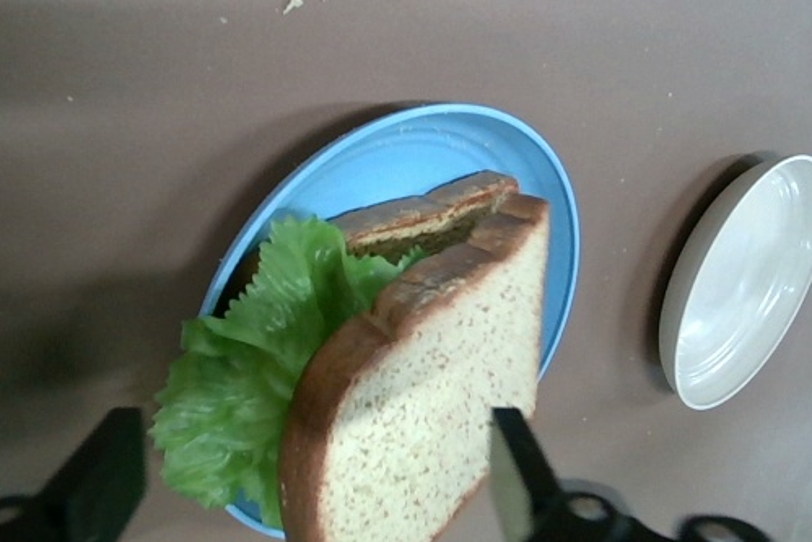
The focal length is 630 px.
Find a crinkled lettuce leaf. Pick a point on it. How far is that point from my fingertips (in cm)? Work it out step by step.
Where the fingertips would meet: at (318, 424), depth ≈ 16.4 cm
Crinkled lettuce leaf: at (241, 375), depth ≈ 21.6 cm
Forward = object depth - fingertip depth = 21.6 - 16.4 = 5.2 cm
Right of the fingertips ≈ -3.0 cm
Down from the fingertips ≈ 0.2 cm
Distance = sqrt(forward^2 + right^2 + down^2) = sqrt(5.2^2 + (-3.0)^2 + 0.2^2) = 6.0 cm
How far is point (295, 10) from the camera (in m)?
0.222
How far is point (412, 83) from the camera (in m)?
0.261
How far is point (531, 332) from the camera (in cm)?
25.7
